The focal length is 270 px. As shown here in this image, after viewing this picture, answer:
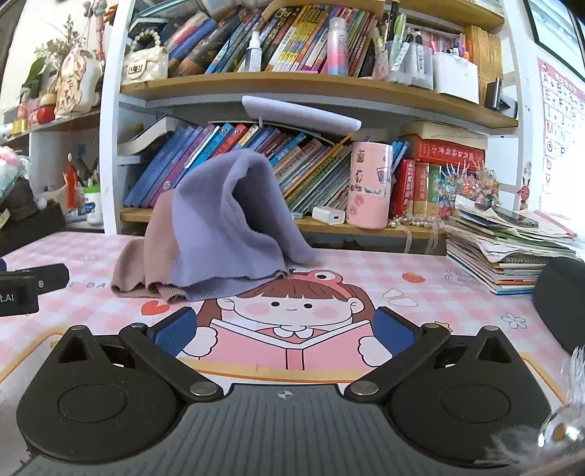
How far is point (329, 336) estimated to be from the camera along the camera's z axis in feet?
0.809

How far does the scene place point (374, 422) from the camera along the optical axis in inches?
1.73

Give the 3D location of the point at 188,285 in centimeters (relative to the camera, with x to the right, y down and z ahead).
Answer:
(-10.6, 4.7, 29.4)

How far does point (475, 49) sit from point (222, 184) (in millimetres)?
665

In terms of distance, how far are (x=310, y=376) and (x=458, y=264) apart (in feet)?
1.304

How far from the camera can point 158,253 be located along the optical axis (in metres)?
0.328

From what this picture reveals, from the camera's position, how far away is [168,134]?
0.539 meters

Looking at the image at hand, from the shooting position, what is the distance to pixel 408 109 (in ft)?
1.709

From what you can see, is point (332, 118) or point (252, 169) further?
point (332, 118)

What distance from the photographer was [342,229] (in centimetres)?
51.4

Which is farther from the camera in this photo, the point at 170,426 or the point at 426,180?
the point at 426,180

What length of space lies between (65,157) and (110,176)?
1.628 ft

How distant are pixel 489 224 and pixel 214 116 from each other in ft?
2.148

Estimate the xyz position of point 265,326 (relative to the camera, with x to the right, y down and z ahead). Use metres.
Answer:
(-0.017, 0.081, 0.260)

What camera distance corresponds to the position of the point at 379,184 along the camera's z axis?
47.1 cm

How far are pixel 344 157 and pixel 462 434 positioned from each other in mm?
559

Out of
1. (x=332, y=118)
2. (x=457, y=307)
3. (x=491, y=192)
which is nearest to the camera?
(x=457, y=307)

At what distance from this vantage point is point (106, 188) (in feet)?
1.621

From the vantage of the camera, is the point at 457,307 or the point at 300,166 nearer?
the point at 457,307

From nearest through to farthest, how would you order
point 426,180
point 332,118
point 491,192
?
point 332,118, point 491,192, point 426,180

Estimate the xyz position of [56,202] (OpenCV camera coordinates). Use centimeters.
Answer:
(-62.2, -11.2, 55.2)

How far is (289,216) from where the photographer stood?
37.3cm

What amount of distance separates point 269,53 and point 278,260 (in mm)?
443
